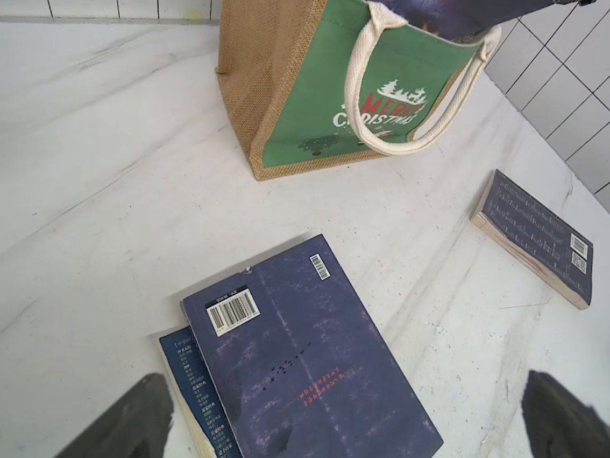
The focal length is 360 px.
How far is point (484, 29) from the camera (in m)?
0.371
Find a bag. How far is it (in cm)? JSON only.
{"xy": [334, 80], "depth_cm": 34.7}
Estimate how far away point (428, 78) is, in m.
0.384
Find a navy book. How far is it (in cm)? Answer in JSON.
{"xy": [187, 369], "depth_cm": 28.3}
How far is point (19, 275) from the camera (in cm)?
28.9
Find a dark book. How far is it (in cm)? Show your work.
Location: (334, 430)
Endpoints: (232, 426), (390, 351)
Span in pixels = √((390 − 232)² + (426 − 351)²) = 175 px
True span ≈ 14.4 cm
Depth = focal length × true span / span in pixels = 360 × 14.4 / 175 = 29.6 cm
